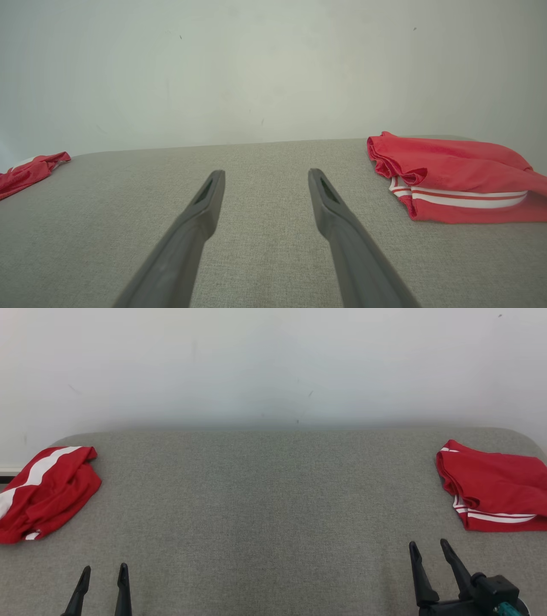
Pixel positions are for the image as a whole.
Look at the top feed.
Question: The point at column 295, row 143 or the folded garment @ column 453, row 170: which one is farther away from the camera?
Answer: The point at column 295, row 143.

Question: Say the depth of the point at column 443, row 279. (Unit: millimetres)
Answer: I'd say 173 mm.

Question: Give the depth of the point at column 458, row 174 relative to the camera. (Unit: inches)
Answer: About 9 in from the camera.

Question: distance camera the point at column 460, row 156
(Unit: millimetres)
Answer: About 288 mm.

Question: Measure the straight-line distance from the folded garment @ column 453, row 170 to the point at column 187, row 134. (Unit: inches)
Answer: My estimate is 26 in.

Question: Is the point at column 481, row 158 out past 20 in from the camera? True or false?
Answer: false

